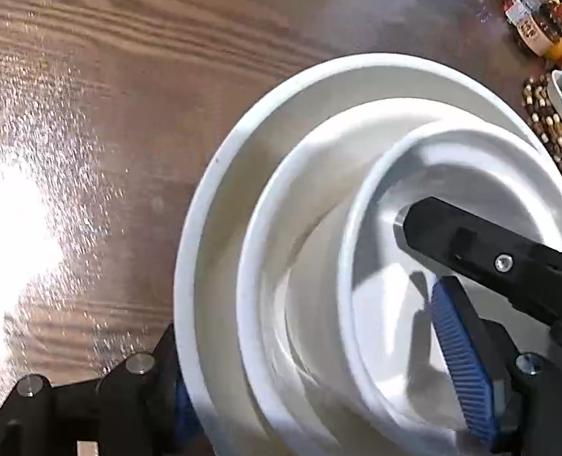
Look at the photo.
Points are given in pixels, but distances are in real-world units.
Q1. Length of the straight line joining point (149, 414) and point (138, 390)?
A1. 0.6 cm

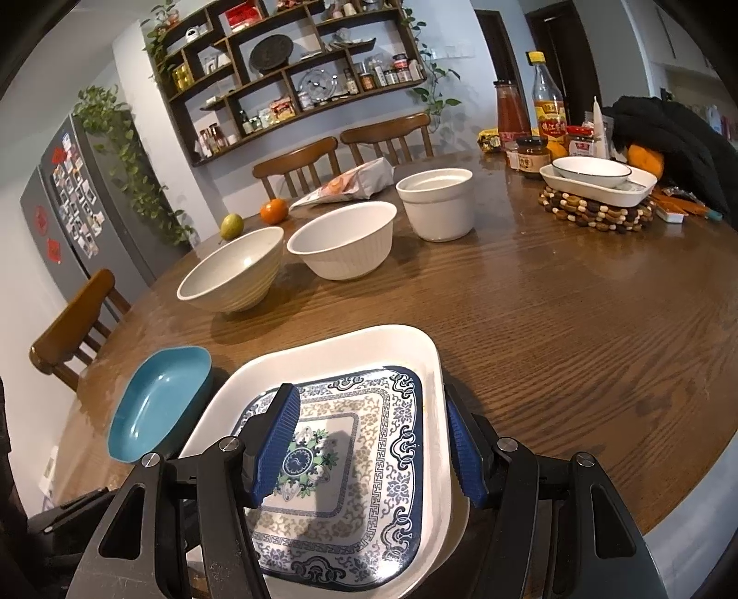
Q2. Length of the straight line joining point (160, 197) and point (224, 202)?
A2. 40.1 cm

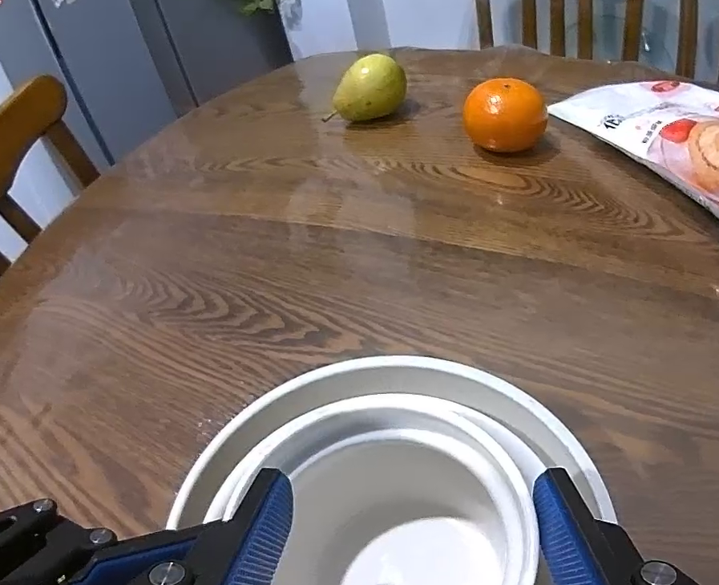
Q3. Length of the straight line joining point (143, 382) and point (300, 471)?
A3. 17.0 cm

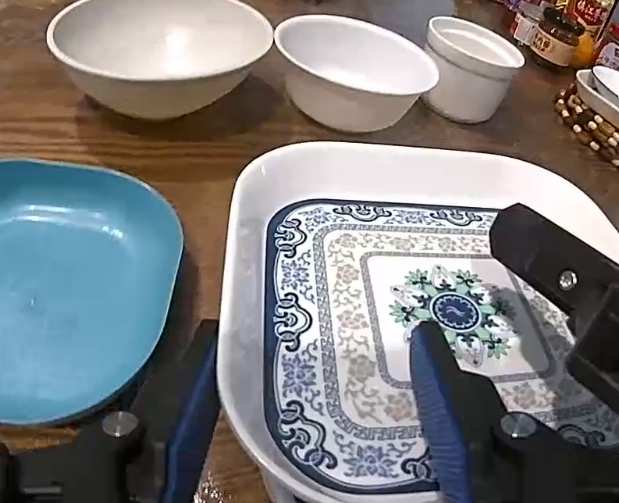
Q4. Length of the straight line joining point (356, 398) and point (229, 9)?
A4. 27.6 cm

